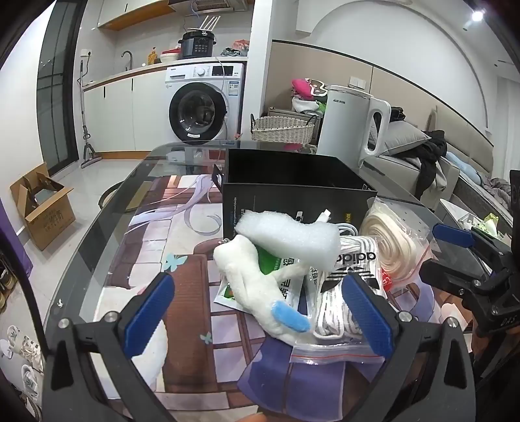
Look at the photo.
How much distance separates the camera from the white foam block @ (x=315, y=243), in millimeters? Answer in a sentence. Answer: The white foam block @ (x=315, y=243) lies at roughly 136 mm from the camera.
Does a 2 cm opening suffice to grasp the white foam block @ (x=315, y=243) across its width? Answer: No
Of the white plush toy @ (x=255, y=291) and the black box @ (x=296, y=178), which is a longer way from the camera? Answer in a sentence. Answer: Of the white plush toy @ (x=255, y=291) and the black box @ (x=296, y=178), the more remote from the camera is the black box.
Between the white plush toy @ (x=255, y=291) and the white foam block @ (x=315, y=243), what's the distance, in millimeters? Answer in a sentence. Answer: The estimated distance from the white foam block @ (x=315, y=243) to the white plush toy @ (x=255, y=291) is 57 mm.
